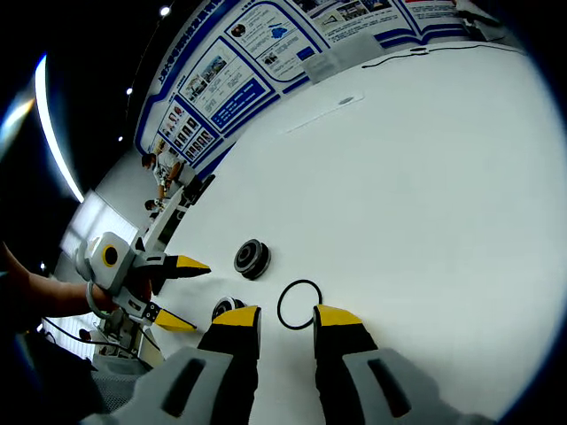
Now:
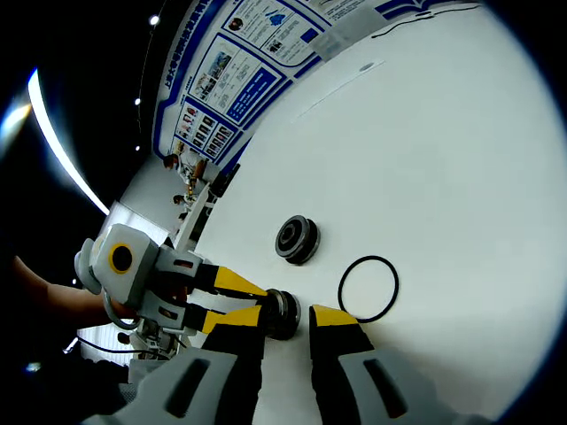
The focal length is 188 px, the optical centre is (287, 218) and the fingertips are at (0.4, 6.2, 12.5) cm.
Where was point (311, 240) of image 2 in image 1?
[262, 261]
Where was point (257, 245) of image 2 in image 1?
[220, 257]
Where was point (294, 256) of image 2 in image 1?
[248, 272]
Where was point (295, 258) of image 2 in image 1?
[248, 274]
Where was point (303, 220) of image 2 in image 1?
[257, 244]
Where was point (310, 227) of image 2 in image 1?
[262, 251]
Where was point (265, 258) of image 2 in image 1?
[225, 271]
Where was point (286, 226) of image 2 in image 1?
[244, 247]
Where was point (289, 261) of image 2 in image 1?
[244, 276]
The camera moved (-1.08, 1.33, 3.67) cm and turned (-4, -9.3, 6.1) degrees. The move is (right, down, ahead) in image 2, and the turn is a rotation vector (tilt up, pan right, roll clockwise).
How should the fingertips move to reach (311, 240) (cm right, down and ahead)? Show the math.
In image 1: (262, 261)
Lens distortion: too large to triangulate
Depth by eye ~ 15.5 cm
Right of the camera = (x - centre x) * depth / focal length = (311 - 287) * 15.5 / 188 = 2.0 cm
Down from the camera = (y - centre y) * depth / focal length = (240 - 218) * 15.5 / 188 = 1.8 cm
From the fingertips = (right, down, depth) - fingertips = (2.0, 1.8, 15.5) - (0.4, 6.2, 12.5) = (1.6, -4.4, 3.0) cm
Would closing now pinch that exact spot? no
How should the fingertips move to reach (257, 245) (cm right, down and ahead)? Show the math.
In image 1: (220, 257)
Lens distortion: small
With the camera's turn undone = (220, 257) rotated by (4, 9.3, -6.1) degrees = (257, 247)
Disparity in y = 247 - 245 = 2 px, too small to triangulate
Depth by eye ~ 24.8 cm
Right of the camera = (x - centre x) * depth / focal length = (257 - 287) * 24.8 / 188 = -4.0 cm
Down from the camera = (y - centre y) * depth / focal length = (245 - 218) * 24.8 / 188 = 3.6 cm
From the fingertips = (right, down, depth) - fingertips = (-4.0, 3.6, 24.8) - (0.4, 6.2, 12.5) = (-4.4, -2.6, 12.3) cm
Would closing now pinch that exact spot? no
